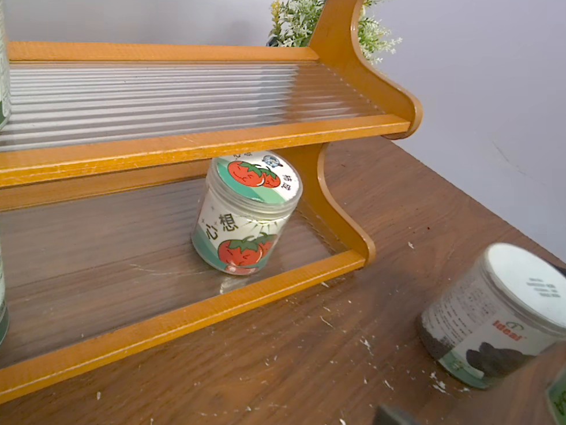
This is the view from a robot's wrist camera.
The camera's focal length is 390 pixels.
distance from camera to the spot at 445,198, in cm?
67.1 centimetres from the camera.
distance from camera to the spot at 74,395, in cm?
25.2 centimetres from the camera.
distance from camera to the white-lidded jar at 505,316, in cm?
38.2 centimetres from the camera.
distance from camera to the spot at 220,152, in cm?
25.5 centimetres from the camera.
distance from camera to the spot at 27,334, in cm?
25.2 centimetres from the camera.
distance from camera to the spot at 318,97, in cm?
36.6 centimetres from the camera.
